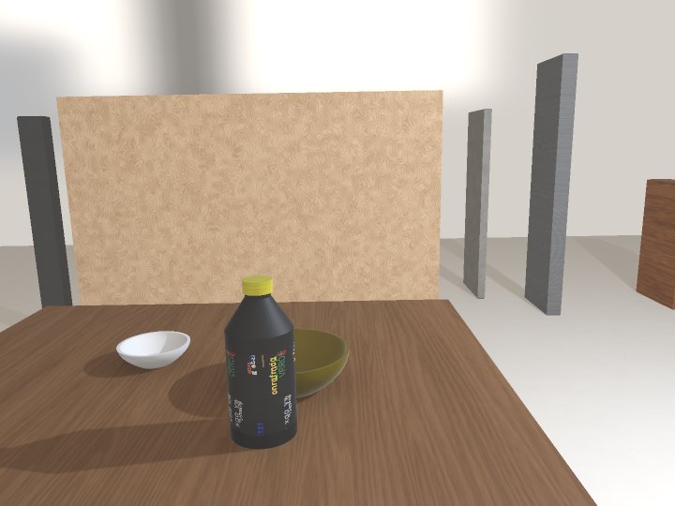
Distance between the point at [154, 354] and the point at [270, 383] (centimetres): 25.6
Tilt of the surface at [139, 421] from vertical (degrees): 90
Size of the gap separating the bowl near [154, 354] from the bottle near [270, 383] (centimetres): 17.7
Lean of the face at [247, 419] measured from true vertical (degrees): 0
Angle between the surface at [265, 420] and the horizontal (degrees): 90
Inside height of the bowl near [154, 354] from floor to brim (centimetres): 2.5
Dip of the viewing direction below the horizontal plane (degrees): 12
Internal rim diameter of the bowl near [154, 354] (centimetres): 8.9
